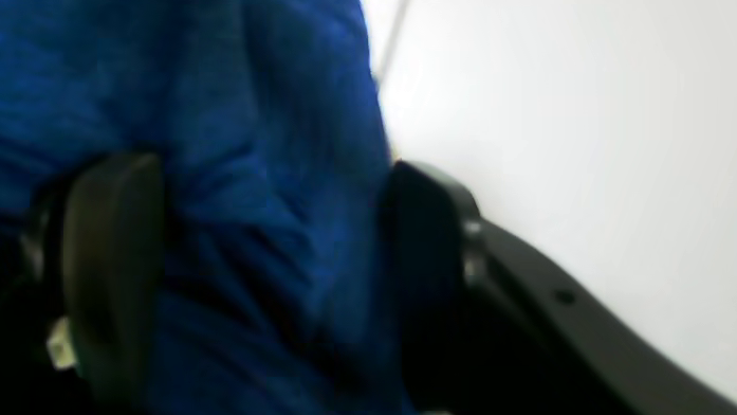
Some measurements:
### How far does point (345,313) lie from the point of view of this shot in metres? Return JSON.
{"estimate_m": 0.11}

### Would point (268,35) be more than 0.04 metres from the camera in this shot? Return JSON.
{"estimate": true}

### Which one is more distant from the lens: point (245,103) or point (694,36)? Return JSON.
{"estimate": "point (694,36)"}

